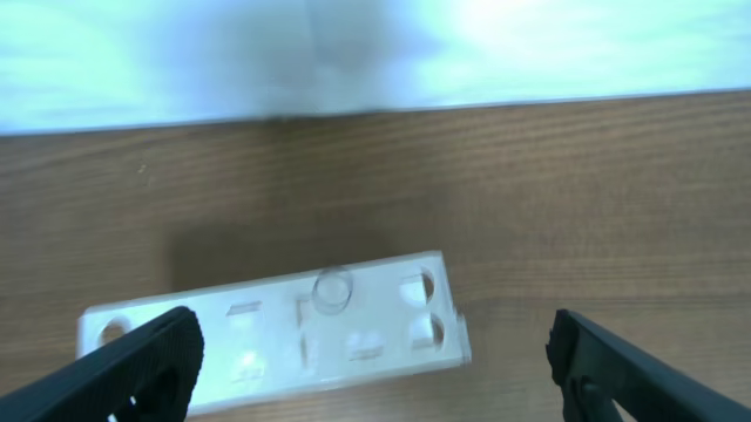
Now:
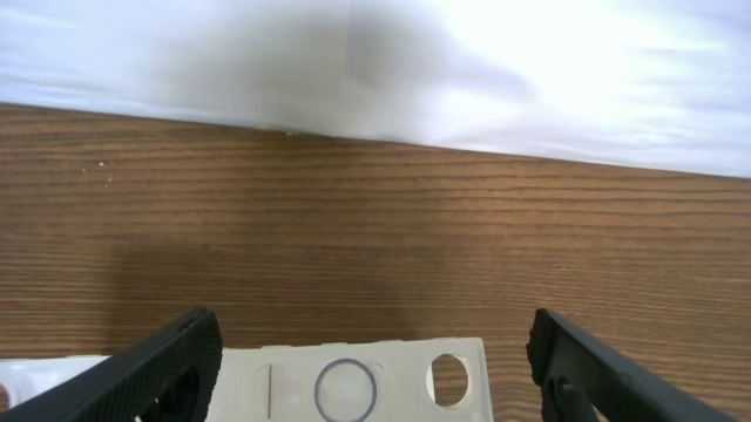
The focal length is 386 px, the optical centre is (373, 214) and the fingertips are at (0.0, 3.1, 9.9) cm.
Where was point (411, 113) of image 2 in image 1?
[385, 85]
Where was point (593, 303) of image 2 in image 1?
[562, 224]
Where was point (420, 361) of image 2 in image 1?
[396, 272]
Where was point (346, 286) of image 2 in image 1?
[352, 235]
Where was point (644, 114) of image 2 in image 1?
[601, 52]
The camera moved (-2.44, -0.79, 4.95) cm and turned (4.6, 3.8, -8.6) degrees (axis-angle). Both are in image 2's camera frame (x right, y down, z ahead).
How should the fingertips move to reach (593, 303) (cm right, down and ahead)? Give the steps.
Same point in image 1: (562, 224)
Lens distortion: small
Without the rotation = (562, 224) rotated by (-4.6, -3.8, 8.6) degrees = (527, 280)
Parallax in x = 527 - 593 = -66 px
Pixels from centre = 527 - 373 = 154 px
Depth = (focal length × move right - pixels from centre × move ahead) / parallax = (386 × (-2.44) - 154 × 4.95) / (-66) = (-941.84 - 762.3) / (-66) = -1704.14 / (-66) = 25.8 cm
Right of the camera = (x - centre x) × depth / focal length = (593 - 373) × 25.8 / 386 = 14.7 cm
Down from the camera = (y - centre y) × depth / focal length = (303 - 214) × 25.8 / 386 = 5.9 cm
Offset = (right, down, depth) - fingertips = (14.7, 5.9, 25.8) - (0.0, 3.1, 9.9) = (14.7, 2.8, 15.9) cm
Between the fingers? no
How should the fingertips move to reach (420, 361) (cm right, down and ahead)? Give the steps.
Same point in image 1: (396, 272)
Lens distortion: small
Without the rotation = (396, 272) rotated by (-4.6, -3.8, 8.6) degrees = (359, 305)
Parallax in x = 359 - 420 = -61 px
Pixels from centre = 359 - 373 = -14 px
Depth = (focal length × move right - pixels from centre × move ahead) / parallax = (386 × (-2.44) - (-14) × 4.95) / (-61) = (-941.84 - (-69.3)) / (-61) = -872.54 / (-61) = 14.3 cm
Right of the camera = (x - centre x) × depth / focal length = (420 - 373) × 14.3 / 386 = 1.7 cm
Down from the camera = (y - centre y) × depth / focal length = (361 - 214) × 14.3 / 386 = 5.4 cm
Offset = (right, down, depth) - fingertips = (1.7, 5.4, 14.3) - (0.0, 3.1, 9.9) = (1.7, 2.3, 4.4) cm
Between the fingers? no
